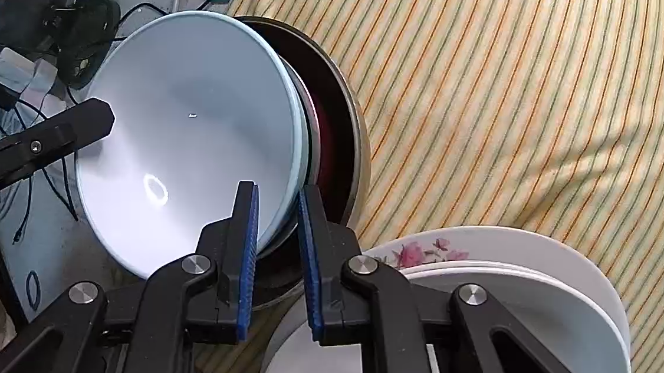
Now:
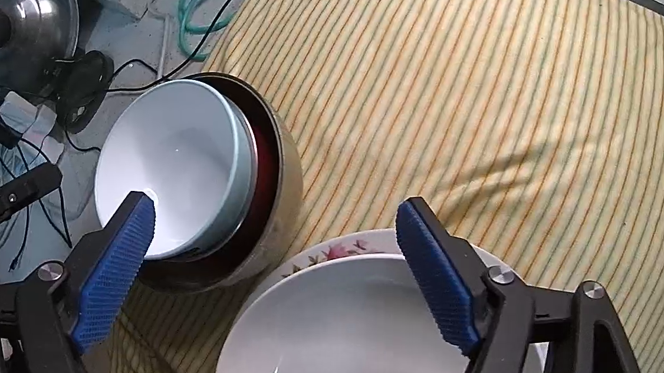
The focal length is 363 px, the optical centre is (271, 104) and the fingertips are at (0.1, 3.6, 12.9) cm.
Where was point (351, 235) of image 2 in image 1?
[431, 232]
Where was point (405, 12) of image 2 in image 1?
out of view
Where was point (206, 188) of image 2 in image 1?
[242, 160]
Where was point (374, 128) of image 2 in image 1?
[450, 91]
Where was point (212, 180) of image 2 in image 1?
[249, 149]
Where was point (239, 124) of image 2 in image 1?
[288, 75]
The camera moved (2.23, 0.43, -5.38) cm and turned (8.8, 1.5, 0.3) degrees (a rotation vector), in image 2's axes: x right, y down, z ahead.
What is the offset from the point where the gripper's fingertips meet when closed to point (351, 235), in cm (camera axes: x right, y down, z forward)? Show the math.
Same point in image 1: (431, 232)
Lens distortion: too large to triangulate
Estimated depth ≈ 18.5 cm
Right of the camera ≈ 4.3 cm
Down from the camera ≈ 7.1 cm
From the fingertips = (right, down, depth) − fingertips = (4.3, 7.1, 18.5) − (0.1, 3.6, 12.9) = (4.2, 3.5, 5.6) cm
Between the fingers? no
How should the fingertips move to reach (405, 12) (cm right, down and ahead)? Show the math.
Same point in image 1: out of view, so can't triangulate
Estimated depth ≈ 25.1 cm
Right of the camera ≈ 9.9 cm
Down from the camera ≈ -6.9 cm
From the fingertips = (right, down, depth) − fingertips = (9.9, -6.9, 25.1) − (0.1, 3.6, 12.9) = (9.8, -10.5, 12.2) cm
Between the fingers? no
